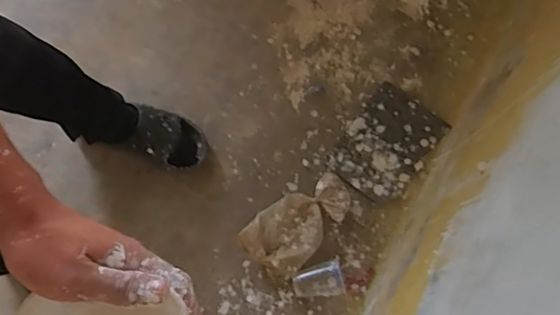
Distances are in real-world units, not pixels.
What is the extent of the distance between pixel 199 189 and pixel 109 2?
478 mm

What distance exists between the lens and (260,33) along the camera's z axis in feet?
3.656

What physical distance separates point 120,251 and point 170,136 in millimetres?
671

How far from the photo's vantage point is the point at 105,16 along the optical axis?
3.644 feet

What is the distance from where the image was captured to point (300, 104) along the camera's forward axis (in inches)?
41.92

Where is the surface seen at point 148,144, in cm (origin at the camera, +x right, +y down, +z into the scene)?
(-25.3, -2.6, 96.6)

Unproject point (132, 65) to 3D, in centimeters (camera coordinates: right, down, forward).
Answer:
(-31.8, -19.7, 107.9)

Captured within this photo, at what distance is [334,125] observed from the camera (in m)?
1.062

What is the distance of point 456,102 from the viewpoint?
1.084 meters

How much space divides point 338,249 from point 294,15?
530 mm

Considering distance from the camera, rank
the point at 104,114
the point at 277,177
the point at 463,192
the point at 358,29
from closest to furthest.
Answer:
the point at 463,192
the point at 104,114
the point at 277,177
the point at 358,29

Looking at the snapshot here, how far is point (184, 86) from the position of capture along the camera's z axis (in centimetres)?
107.3

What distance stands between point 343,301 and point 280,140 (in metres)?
0.344

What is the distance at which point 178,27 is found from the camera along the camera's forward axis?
3.637 feet

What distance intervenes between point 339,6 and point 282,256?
580 millimetres

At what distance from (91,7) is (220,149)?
1.445 feet

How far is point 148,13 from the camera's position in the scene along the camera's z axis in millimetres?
1117

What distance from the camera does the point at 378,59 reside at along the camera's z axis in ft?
3.659

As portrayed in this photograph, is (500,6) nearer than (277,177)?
No

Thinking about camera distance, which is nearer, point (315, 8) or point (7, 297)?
point (7, 297)

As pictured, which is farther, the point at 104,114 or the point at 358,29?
the point at 358,29

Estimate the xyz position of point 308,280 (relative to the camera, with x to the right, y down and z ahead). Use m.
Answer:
(0.055, 0.236, 0.962)

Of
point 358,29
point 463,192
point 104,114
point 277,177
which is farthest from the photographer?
point 358,29
